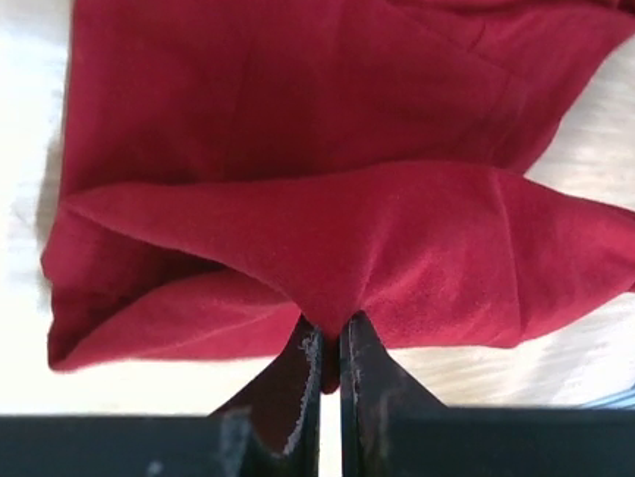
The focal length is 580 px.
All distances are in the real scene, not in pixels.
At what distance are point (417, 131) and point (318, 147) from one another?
0.057 metres

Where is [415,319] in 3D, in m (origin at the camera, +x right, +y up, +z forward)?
(0.032, -0.026, 0.187)

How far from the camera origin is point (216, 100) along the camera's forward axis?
0.236 meters

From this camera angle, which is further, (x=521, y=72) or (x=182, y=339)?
(x=521, y=72)

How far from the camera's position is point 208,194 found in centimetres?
21.5

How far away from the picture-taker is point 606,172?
15.88 inches

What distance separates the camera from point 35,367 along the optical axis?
0.284 m

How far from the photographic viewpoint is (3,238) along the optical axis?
0.777ft

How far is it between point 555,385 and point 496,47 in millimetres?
451

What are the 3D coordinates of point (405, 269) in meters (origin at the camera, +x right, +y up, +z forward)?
(0.027, -0.009, 0.176)

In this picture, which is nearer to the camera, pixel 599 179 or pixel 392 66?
pixel 392 66

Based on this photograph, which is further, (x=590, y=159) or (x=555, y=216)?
(x=590, y=159)

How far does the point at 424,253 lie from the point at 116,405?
0.221 m

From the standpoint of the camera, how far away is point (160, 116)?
228 millimetres

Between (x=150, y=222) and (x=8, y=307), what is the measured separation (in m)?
0.095

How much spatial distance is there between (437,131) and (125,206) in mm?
161

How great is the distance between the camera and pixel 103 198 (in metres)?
0.222

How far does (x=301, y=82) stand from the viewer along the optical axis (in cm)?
24.6

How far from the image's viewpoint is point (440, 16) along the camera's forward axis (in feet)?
0.840

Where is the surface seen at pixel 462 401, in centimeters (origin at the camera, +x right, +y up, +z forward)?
(13.5, -15.2, 52.8)

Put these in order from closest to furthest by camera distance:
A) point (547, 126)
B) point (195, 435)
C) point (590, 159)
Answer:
point (195, 435)
point (547, 126)
point (590, 159)

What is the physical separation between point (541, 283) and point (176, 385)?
213 millimetres

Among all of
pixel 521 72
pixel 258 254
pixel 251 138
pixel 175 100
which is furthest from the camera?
pixel 521 72
